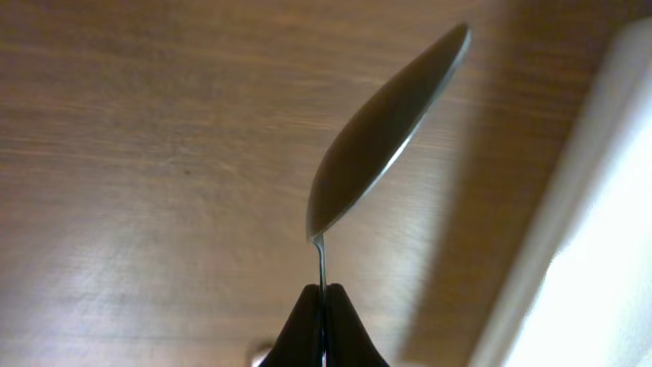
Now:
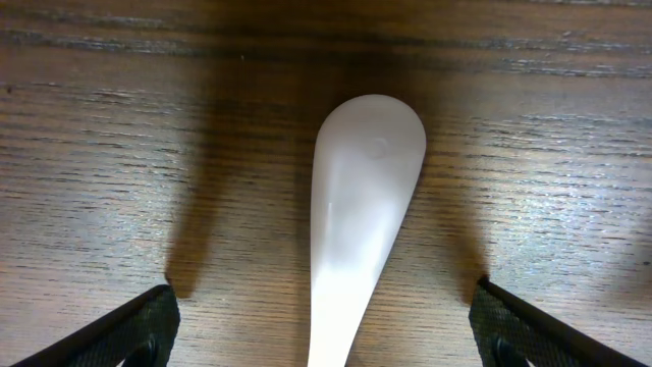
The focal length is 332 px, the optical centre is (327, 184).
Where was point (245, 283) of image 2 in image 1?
out of view
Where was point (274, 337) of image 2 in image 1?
out of view
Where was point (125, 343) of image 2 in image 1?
on the gripper
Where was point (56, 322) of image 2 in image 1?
out of view
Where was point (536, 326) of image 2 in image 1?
on the gripper
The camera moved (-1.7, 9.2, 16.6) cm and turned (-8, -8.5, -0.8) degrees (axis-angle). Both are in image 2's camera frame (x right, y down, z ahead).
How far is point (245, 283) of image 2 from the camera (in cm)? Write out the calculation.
Match in image 1: out of view, so can't triangulate
Depth by eye ~ 9.6 cm
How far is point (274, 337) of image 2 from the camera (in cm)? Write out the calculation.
Match in image 1: out of view, so can't triangulate
Depth by eye ~ 11.0 cm
